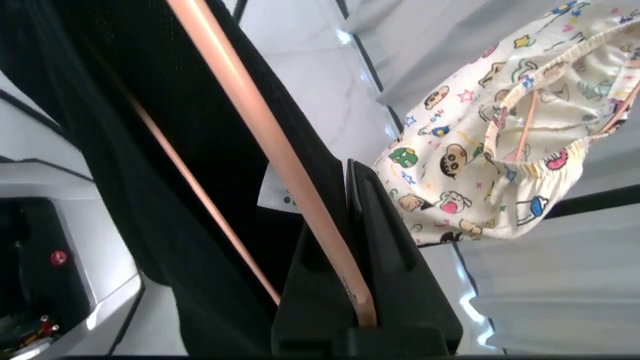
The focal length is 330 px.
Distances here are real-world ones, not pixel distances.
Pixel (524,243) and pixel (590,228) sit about 234 mm from each other.
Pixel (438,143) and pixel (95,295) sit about 743 mm from each other.
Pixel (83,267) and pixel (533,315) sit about 1522 mm from each other.
